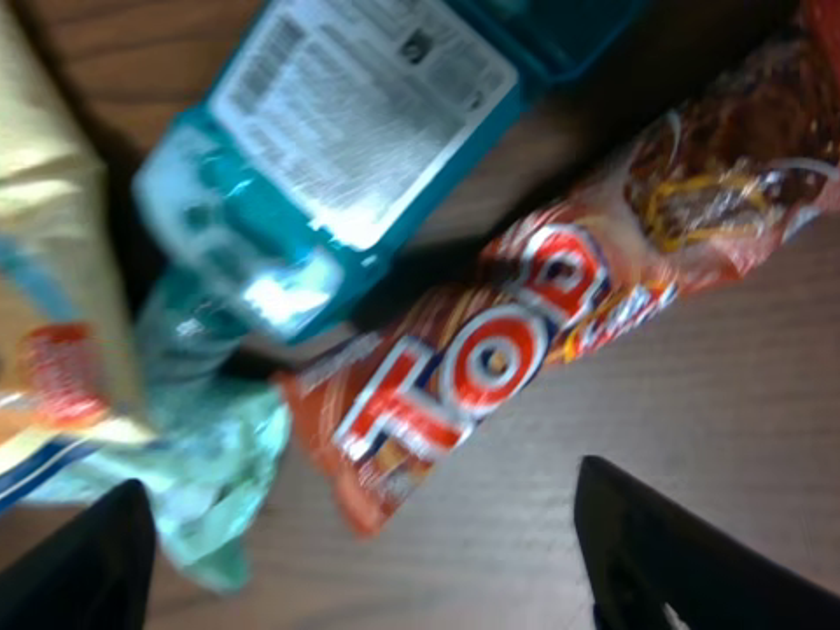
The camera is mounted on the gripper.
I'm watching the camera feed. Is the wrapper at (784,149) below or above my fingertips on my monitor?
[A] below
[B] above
B
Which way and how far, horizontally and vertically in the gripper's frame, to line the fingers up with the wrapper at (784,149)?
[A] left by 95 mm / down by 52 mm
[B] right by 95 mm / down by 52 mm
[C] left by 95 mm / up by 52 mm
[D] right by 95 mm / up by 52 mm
D
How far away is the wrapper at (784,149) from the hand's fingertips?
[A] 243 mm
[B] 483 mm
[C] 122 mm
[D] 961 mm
C
